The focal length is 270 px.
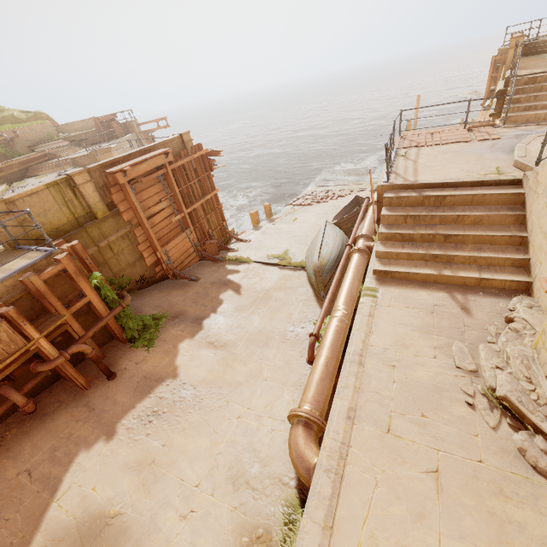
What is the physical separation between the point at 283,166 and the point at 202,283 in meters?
32.3

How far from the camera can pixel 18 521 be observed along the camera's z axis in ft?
14.8

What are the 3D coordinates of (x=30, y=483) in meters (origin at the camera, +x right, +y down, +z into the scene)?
(-4.43, 3.82, 4.98)

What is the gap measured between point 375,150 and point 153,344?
124 feet

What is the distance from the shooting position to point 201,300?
32.3 feet

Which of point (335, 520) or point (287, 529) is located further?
point (287, 529)

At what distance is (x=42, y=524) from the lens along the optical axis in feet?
14.8

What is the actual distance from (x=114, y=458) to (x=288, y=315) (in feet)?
17.5

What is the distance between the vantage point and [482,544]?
280cm

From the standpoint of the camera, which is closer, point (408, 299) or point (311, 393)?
point (311, 393)

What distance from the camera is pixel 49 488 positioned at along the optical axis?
16.2ft

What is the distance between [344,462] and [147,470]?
3.83m

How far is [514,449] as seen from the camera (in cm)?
338

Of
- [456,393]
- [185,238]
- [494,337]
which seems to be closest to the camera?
[456,393]

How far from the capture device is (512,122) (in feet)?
31.7

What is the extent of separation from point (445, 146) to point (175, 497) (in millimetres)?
11792

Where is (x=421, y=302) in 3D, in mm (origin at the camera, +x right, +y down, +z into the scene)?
(3039, 587, 5605)

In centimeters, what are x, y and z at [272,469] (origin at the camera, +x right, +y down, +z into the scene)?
(-2, 350, 489)

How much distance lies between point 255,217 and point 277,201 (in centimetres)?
1169

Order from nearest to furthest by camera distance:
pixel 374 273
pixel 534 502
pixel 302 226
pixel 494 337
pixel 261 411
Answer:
pixel 534 502, pixel 494 337, pixel 261 411, pixel 374 273, pixel 302 226

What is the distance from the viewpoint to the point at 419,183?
278 inches

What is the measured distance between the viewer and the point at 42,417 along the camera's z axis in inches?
232

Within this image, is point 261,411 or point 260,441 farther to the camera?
point 261,411
